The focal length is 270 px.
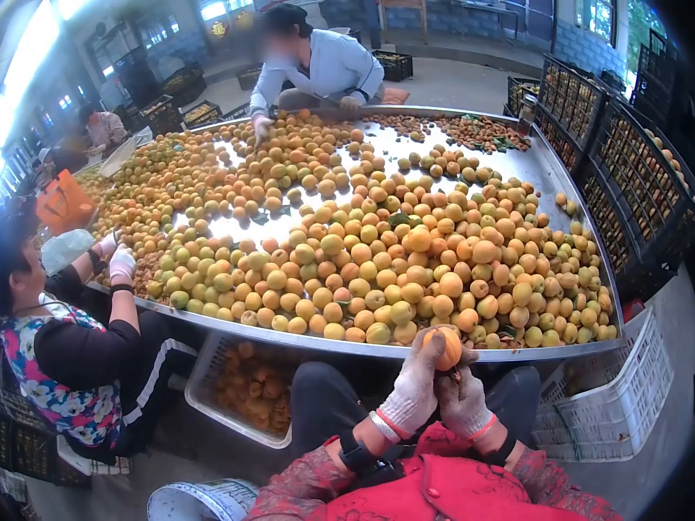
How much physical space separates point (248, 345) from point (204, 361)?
0.157 meters

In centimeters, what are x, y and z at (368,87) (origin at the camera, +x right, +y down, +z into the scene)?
(11.5, -80.8, 105.9)

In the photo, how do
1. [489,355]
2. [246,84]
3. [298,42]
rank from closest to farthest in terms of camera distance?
[489,355] → [298,42] → [246,84]

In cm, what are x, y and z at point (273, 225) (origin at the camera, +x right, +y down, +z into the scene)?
(-23.0, -11.0, 81.4)

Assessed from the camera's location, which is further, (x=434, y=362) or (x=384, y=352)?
(x=384, y=352)

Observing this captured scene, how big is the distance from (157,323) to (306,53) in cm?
121.0

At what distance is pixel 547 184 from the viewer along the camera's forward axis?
0.808 m

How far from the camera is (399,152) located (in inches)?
36.25

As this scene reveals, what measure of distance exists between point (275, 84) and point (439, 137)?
805 mm

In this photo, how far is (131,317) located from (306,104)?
4.178 feet

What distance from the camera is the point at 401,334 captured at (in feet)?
1.757

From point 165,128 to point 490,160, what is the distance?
91.95 inches

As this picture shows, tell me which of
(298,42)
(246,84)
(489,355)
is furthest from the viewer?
(246,84)

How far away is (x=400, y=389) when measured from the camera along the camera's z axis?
29.4cm

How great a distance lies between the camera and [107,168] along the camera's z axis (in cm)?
107.8

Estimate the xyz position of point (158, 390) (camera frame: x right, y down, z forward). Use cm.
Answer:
(-51.7, 36.9, 54.0)

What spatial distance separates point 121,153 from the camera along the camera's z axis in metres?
1.147

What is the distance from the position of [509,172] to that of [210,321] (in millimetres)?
1066

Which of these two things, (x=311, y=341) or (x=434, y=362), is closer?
(x=434, y=362)

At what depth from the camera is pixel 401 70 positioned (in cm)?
222.0

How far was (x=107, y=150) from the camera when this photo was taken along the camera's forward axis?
1.428 m

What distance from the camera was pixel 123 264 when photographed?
0.563 m
